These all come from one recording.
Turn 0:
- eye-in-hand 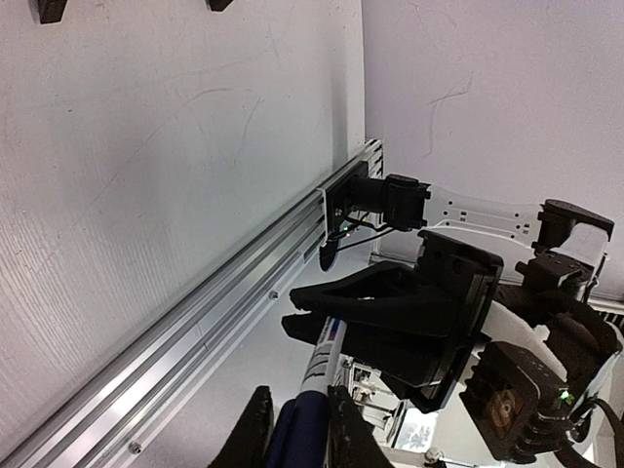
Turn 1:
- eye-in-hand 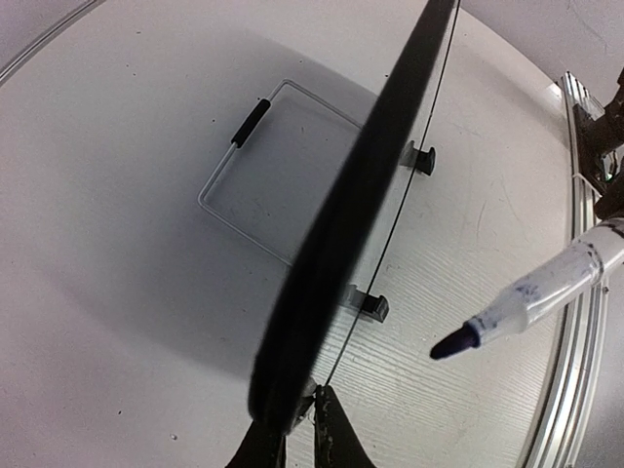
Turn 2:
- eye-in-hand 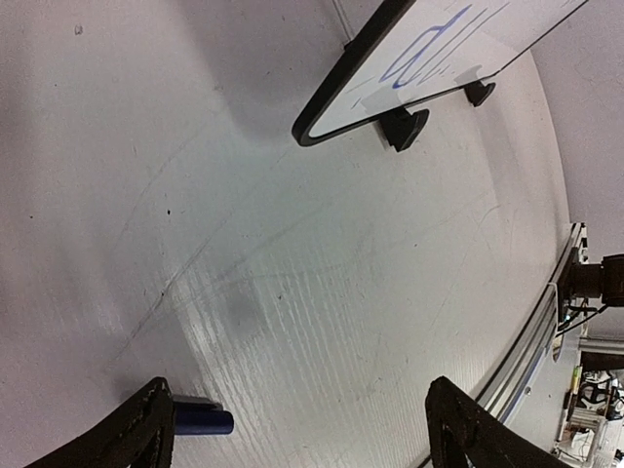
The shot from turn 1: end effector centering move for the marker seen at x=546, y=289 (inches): 1.6 to the right, 2.3 up
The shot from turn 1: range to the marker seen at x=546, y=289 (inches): 1.7
